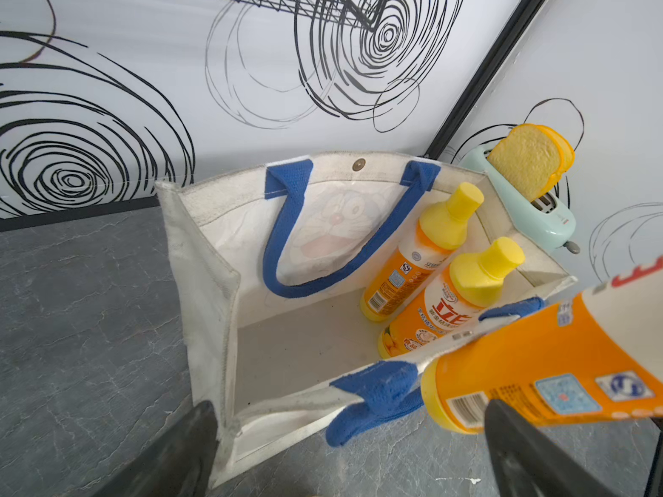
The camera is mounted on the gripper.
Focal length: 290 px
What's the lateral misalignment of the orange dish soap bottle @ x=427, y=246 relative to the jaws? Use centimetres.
right 8.5 centimeters

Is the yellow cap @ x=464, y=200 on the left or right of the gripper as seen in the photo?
right

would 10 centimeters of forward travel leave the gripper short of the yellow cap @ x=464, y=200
yes

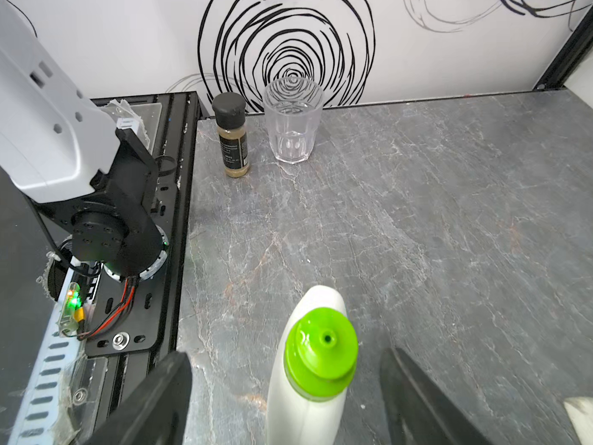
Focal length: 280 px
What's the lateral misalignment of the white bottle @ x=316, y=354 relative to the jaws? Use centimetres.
right 1.1 centimeters

